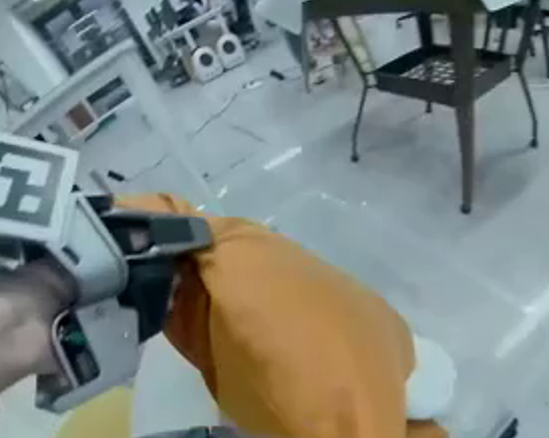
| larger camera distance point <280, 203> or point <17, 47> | Point <17, 47>. |
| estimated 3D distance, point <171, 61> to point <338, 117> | 388 cm. |
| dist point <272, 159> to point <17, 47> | 453 cm. |
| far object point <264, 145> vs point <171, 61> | Point <171, 61>. |
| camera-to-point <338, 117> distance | 175 cm. |
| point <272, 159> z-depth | 162 cm. |
